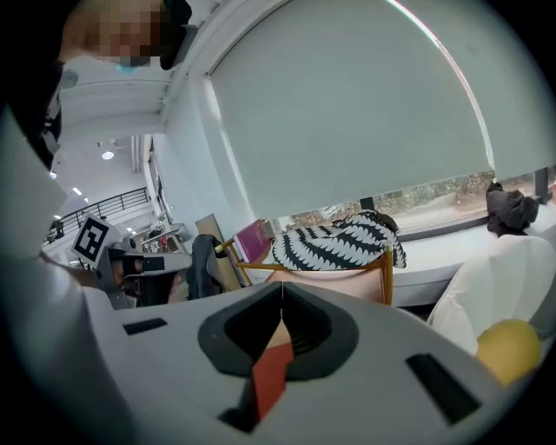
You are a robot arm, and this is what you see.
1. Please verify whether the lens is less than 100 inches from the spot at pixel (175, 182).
yes
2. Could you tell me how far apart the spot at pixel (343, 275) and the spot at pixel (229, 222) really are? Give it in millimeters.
~969 millimeters
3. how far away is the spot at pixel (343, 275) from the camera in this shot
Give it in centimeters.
~62.6 centimeters
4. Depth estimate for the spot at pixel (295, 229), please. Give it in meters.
~0.609 meters
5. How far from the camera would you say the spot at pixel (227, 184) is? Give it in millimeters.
~1053 millimeters
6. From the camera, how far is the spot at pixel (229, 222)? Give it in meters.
~1.122 meters
